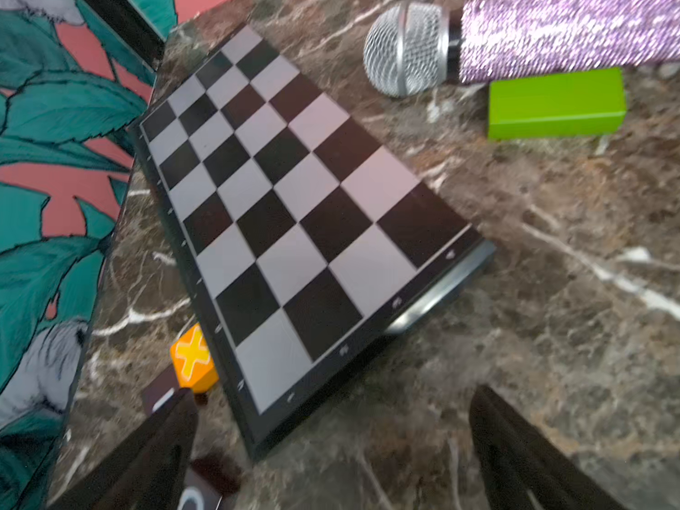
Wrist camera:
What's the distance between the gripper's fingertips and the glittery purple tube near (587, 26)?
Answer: approx. 20.0 cm
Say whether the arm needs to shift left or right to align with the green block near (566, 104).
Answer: right
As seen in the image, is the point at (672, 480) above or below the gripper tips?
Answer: below
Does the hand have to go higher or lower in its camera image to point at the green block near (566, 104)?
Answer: up
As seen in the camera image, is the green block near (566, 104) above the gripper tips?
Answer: yes
